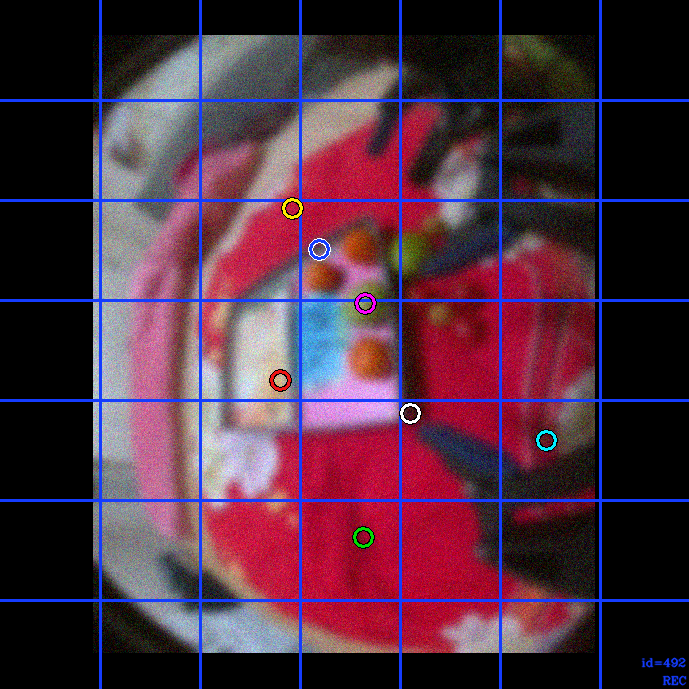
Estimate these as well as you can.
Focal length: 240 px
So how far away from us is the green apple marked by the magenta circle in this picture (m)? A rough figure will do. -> 0.21 meters
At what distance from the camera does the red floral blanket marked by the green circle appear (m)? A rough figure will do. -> 0.20 meters
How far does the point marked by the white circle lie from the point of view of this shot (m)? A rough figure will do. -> 0.19 meters
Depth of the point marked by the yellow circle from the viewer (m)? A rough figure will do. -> 0.38 meters
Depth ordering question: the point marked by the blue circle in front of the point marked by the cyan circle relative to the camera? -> no
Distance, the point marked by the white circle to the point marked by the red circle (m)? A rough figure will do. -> 0.17 meters
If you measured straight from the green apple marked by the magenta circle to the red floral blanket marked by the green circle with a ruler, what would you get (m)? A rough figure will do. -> 0.25 meters
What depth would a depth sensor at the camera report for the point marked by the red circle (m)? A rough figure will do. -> 0.29 meters
